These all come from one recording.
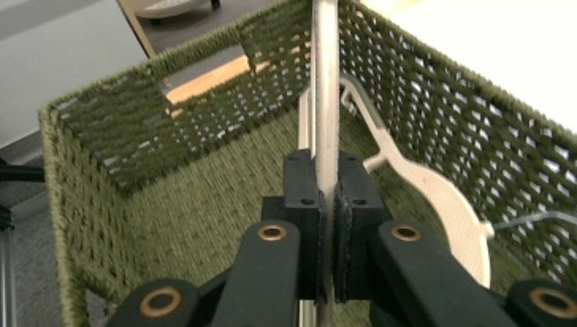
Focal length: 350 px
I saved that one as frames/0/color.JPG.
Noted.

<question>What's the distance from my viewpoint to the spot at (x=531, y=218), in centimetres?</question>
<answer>22.1 cm</answer>
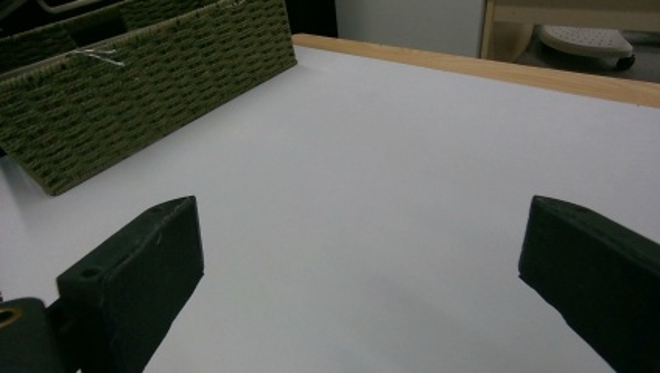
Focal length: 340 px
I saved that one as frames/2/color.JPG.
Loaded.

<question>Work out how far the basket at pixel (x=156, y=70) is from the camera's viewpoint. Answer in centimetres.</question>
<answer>39.5 cm</answer>
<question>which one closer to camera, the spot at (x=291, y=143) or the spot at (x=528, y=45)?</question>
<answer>the spot at (x=291, y=143)</answer>
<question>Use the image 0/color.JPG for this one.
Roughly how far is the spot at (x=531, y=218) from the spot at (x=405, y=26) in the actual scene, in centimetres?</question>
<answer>31.5 cm</answer>
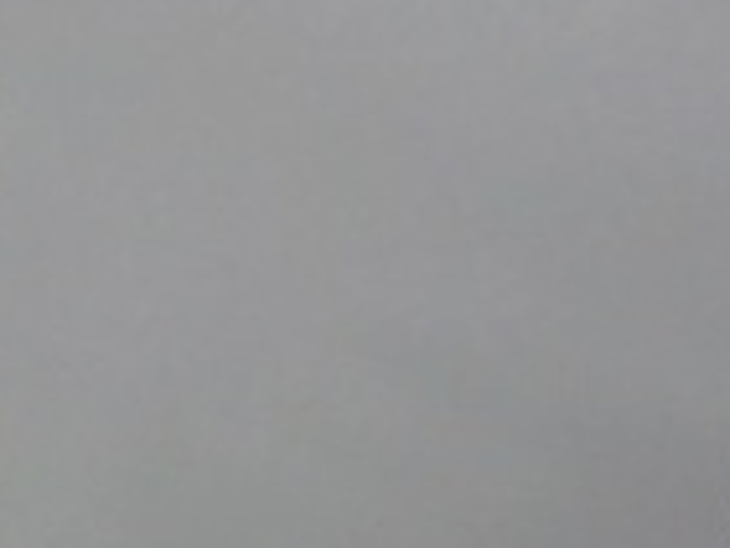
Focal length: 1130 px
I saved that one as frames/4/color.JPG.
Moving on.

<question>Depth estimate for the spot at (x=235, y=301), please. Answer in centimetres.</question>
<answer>28.7 cm</answer>
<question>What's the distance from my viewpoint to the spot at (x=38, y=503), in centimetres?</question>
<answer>24.0 cm</answer>
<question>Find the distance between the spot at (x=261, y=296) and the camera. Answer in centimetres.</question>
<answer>28.9 cm</answer>
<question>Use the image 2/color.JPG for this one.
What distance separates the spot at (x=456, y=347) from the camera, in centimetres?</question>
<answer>18.8 cm</answer>
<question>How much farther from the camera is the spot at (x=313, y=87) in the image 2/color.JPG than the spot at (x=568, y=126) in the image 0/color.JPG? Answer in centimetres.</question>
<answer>15.1 cm</answer>
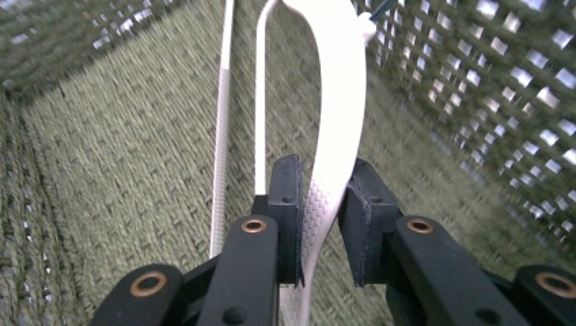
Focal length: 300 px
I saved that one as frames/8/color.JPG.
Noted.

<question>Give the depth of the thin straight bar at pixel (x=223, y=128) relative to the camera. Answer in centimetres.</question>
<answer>21.9 cm</answer>
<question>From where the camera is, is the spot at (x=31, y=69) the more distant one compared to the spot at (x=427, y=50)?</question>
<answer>yes</answer>
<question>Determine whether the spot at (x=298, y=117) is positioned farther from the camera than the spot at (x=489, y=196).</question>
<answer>yes</answer>
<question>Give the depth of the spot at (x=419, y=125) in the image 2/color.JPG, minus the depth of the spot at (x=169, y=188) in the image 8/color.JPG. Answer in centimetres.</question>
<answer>14.7 cm</answer>
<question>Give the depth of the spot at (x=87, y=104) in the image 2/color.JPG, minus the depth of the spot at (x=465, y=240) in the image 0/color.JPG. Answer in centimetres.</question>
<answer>17.1 cm</answer>
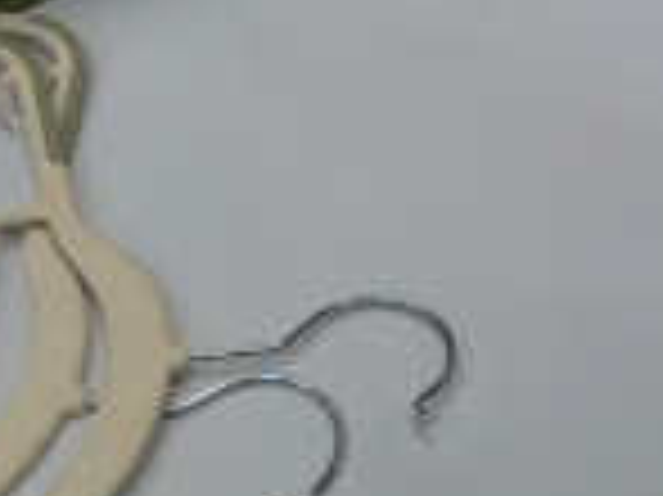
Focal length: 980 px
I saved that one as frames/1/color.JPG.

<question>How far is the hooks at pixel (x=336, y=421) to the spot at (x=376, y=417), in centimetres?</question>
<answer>1.1 cm</answer>
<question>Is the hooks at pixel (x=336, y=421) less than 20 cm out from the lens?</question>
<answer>no</answer>
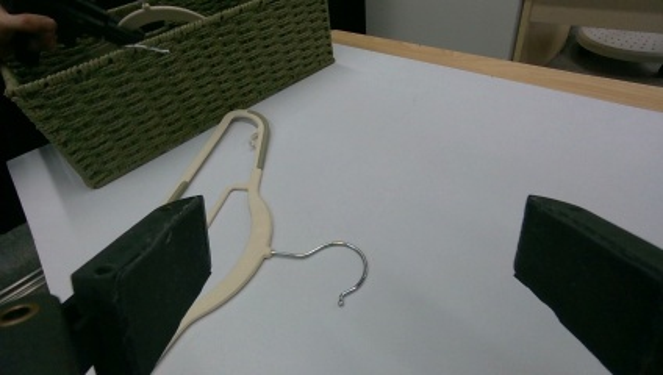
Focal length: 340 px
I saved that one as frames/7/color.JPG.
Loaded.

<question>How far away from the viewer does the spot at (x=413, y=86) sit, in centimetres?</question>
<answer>43.5 cm</answer>
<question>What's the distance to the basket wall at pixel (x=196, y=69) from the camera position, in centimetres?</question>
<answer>39.3 cm</answer>
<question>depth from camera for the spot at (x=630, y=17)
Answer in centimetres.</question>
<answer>109.2 cm</answer>
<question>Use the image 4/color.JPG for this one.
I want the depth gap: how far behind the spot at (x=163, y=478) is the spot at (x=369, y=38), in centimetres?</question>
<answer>13.1 cm</answer>
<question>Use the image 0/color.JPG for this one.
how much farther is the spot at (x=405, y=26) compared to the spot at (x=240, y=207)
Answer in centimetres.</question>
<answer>13.9 cm</answer>
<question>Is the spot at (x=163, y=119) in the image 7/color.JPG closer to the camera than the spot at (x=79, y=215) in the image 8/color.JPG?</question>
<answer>no</answer>
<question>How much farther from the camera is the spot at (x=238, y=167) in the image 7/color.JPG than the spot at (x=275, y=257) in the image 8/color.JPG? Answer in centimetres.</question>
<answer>30.2 cm</answer>
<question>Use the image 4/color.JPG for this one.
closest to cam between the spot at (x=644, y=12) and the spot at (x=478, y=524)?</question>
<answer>the spot at (x=478, y=524)</answer>
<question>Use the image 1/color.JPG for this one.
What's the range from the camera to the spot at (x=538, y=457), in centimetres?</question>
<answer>25.7 cm</answer>
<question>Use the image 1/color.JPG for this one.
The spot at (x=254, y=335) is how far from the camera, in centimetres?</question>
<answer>29.9 cm</answer>
